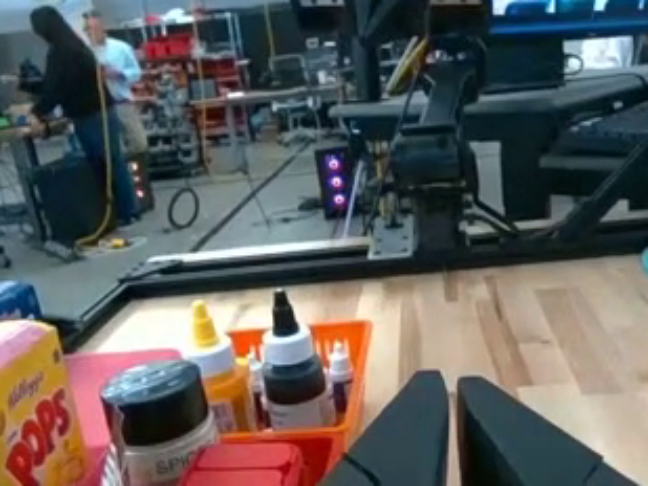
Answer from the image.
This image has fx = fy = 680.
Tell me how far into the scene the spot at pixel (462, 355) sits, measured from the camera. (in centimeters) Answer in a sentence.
The distance from the camera to the spot at pixel (462, 355) is 50.5 centimeters.
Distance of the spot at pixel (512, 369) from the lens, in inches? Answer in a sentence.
The spot at pixel (512, 369) lies at roughly 18.6 inches from the camera.
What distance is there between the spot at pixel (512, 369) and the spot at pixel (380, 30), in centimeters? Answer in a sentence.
The direct distance between the spot at pixel (512, 369) and the spot at pixel (380, 30) works out to 30.5 centimeters.
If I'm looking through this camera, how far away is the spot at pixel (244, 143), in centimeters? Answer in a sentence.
From the viewpoint of this photo, the spot at pixel (244, 143) is 455.1 centimeters away.
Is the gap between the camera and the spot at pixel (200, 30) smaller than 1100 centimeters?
yep
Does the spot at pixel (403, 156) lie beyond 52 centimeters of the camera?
yep
